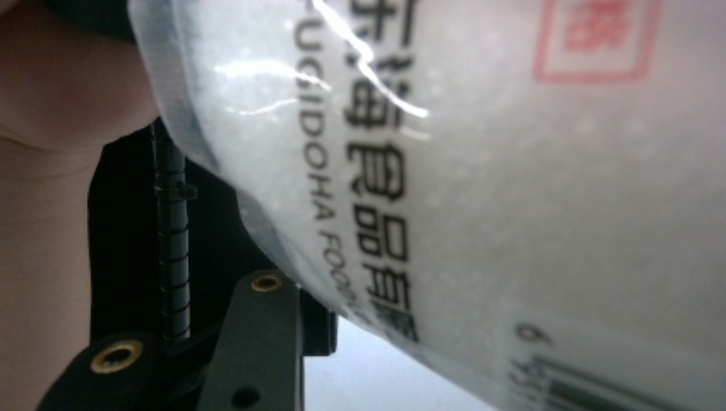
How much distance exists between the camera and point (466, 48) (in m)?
0.04

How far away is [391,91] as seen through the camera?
0.05 meters

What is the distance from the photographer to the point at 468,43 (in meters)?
0.04

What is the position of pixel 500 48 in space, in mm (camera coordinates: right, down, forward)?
(16, -18, 43)

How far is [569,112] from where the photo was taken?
41 millimetres

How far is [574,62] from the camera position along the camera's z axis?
0.04m

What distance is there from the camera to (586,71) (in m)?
0.04

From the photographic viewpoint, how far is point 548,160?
43 millimetres

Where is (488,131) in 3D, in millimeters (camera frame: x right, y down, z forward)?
(15, -9, 45)

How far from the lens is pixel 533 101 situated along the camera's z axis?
42mm

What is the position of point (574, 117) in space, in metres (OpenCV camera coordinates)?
(0.023, -0.010, 0.041)

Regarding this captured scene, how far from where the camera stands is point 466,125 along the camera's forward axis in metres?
0.05
